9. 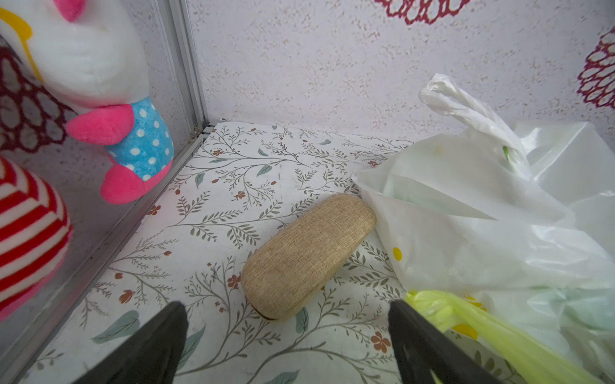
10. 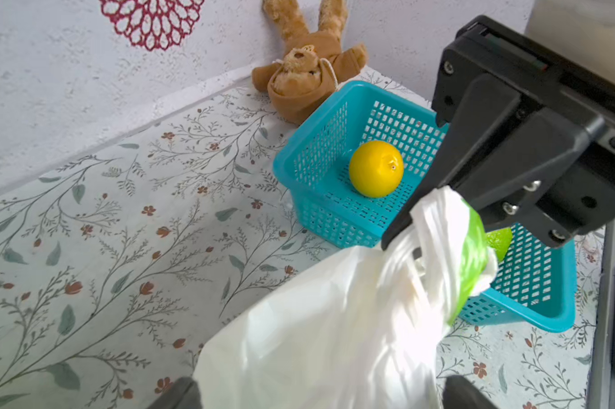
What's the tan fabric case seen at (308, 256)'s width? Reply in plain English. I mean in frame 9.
That'd be about 6 centimetres.
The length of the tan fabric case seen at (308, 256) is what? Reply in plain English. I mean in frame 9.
About 15 centimetres, I think.
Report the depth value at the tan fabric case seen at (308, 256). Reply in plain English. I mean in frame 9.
Approximately 18 centimetres.
